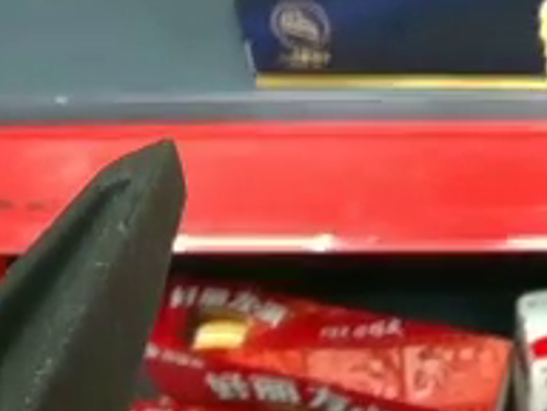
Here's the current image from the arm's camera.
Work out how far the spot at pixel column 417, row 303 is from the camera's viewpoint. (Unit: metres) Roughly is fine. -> The picture puts the spot at pixel column 417, row 303 at a depth of 0.67 m.
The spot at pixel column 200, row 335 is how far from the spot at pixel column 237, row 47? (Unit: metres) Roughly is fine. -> In the real scene, the spot at pixel column 237, row 47 and the spot at pixel column 200, row 335 are separated by 0.31 m, point to point.
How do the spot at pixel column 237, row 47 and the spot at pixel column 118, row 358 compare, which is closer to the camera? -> Of the spot at pixel column 118, row 358 and the spot at pixel column 237, row 47, the one nearer the lens is the spot at pixel column 118, row 358.
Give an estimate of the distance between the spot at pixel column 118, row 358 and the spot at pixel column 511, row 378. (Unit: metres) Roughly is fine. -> The Euclidean distance from the spot at pixel column 118, row 358 to the spot at pixel column 511, row 378 measures 0.51 m.
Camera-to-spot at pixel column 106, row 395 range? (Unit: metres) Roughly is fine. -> The estimated depth of the spot at pixel column 106, row 395 from the camera is 0.10 m.
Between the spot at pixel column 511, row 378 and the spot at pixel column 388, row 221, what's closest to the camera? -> Of the spot at pixel column 511, row 378 and the spot at pixel column 388, row 221, the one in front from the camera's view is the spot at pixel column 388, row 221.
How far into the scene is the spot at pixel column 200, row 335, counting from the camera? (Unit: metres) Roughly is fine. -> From the lens, the spot at pixel column 200, row 335 is about 0.60 m away.
